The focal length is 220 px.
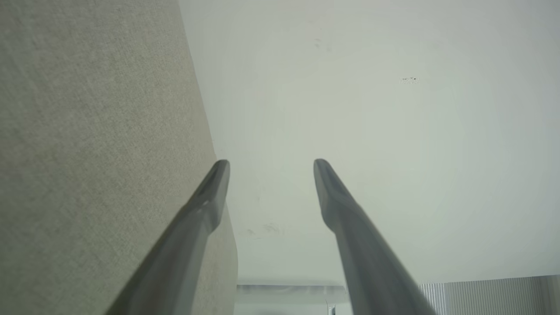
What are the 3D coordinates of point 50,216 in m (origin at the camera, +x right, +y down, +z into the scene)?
(-0.142, 0.042, 0.126)

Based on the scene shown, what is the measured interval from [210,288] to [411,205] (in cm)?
83.3

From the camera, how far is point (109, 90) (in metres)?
0.172

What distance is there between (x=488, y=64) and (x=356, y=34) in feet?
1.283

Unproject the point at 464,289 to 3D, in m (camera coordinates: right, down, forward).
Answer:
(0.956, 0.716, 1.029)

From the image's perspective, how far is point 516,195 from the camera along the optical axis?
0.850 metres

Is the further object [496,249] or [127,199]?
[496,249]

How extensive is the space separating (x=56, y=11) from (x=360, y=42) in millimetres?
560

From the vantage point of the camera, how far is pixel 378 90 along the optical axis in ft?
1.968

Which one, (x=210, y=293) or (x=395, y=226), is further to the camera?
(x=395, y=226)

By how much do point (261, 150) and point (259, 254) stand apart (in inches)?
24.22

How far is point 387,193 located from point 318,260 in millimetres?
492

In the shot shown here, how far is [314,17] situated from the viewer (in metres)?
0.496

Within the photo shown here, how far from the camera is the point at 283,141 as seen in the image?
2.242 feet

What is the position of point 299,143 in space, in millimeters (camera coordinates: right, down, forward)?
(67, -21, 689)

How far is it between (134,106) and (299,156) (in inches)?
22.07

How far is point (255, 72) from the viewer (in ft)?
1.840

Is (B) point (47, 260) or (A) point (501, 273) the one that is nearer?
(B) point (47, 260)

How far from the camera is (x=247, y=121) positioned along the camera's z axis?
0.640 metres

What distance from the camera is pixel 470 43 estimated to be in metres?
0.529

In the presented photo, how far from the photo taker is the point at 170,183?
0.260 m

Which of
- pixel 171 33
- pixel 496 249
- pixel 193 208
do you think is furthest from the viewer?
pixel 496 249

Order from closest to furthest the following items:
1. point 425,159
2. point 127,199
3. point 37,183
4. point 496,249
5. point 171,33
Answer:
point 37,183, point 127,199, point 171,33, point 425,159, point 496,249
